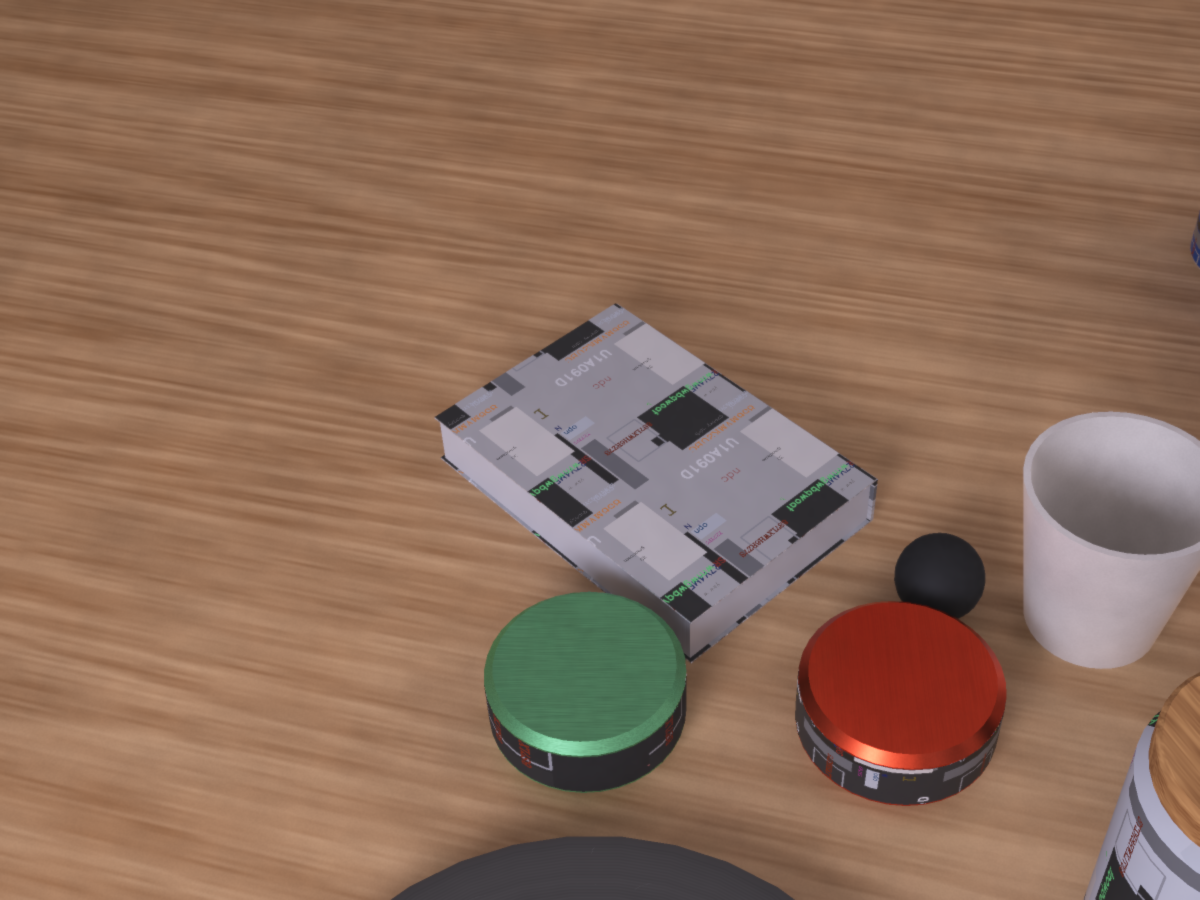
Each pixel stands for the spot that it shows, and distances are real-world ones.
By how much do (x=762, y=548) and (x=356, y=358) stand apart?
26.6 centimetres

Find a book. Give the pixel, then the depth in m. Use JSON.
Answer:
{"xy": [657, 475], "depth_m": 0.754}

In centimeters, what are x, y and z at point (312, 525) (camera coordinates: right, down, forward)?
(-13.9, 3.7, 78.0)

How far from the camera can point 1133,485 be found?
70.5 centimetres

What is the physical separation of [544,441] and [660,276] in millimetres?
171

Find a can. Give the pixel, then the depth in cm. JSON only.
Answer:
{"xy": [899, 703], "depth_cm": 65.1}

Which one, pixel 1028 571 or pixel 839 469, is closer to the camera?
pixel 1028 571

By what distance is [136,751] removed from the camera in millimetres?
692

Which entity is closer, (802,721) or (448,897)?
(448,897)

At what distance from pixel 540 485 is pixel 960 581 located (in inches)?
7.74

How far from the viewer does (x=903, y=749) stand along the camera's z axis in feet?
2.085

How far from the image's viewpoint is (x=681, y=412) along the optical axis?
0.783 m

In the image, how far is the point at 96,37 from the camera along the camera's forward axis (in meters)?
1.107

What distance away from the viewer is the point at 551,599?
0.696 metres

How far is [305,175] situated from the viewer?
38.73 inches

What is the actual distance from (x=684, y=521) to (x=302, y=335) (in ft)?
0.873

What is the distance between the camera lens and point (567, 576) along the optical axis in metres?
0.751

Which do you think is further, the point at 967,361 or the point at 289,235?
the point at 289,235

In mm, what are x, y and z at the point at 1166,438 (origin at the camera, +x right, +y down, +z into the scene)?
(241, -5, 684)
